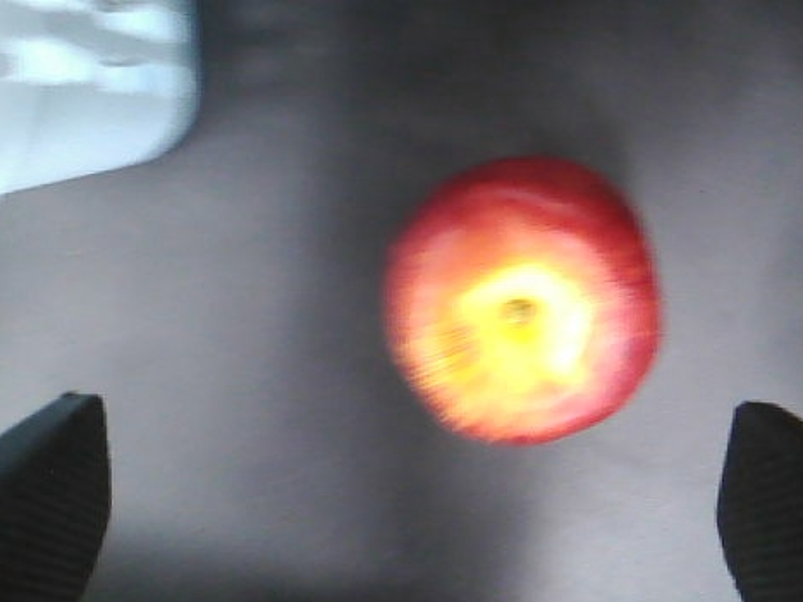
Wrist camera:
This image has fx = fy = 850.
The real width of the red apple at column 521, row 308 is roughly 7.4 cm.
